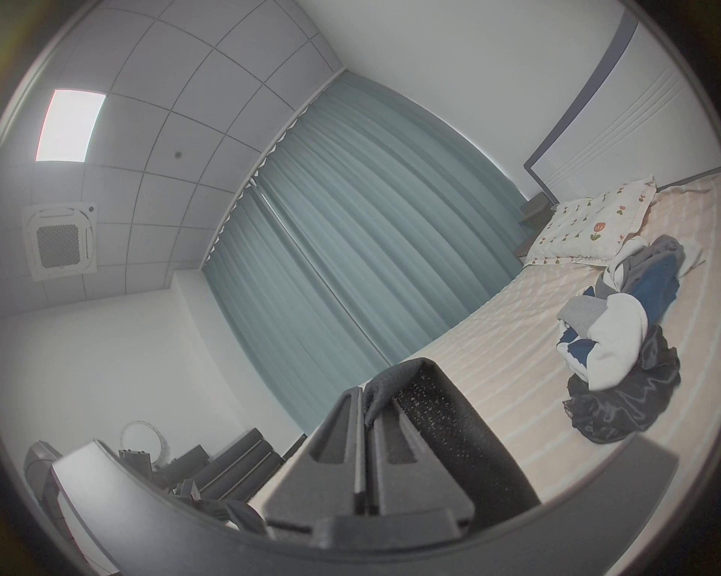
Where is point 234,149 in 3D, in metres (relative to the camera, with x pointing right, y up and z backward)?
(-1.317, 1.463, -1.551)

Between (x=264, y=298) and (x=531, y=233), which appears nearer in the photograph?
(x=531, y=233)

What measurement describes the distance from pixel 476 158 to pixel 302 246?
1.69m

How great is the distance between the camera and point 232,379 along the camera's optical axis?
1.98m

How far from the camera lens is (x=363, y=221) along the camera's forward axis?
156.5 centimetres

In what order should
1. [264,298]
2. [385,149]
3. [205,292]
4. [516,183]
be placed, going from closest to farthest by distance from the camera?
[516,183]
[385,149]
[264,298]
[205,292]

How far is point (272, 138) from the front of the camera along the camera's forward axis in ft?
5.72

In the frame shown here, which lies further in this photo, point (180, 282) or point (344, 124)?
point (180, 282)

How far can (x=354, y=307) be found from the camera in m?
1.68

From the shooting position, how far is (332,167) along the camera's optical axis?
63.14 inches

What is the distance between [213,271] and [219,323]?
770mm

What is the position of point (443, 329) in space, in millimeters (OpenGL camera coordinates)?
(650, -320, -1433)

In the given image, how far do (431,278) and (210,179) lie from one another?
2.45 meters

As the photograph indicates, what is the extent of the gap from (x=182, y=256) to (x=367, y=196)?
8.539 feet

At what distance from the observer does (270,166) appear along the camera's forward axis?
1.86m

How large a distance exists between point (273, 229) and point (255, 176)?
0.78 m

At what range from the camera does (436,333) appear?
1.45 meters

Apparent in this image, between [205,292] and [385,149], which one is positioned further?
[205,292]

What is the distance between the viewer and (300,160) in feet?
5.62

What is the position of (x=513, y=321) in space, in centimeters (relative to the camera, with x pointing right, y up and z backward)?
(58.9, -12.6, -62.3)

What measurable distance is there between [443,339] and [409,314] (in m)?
0.48

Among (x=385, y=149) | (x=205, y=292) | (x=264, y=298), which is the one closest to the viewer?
(x=385, y=149)

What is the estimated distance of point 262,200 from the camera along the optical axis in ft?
6.36
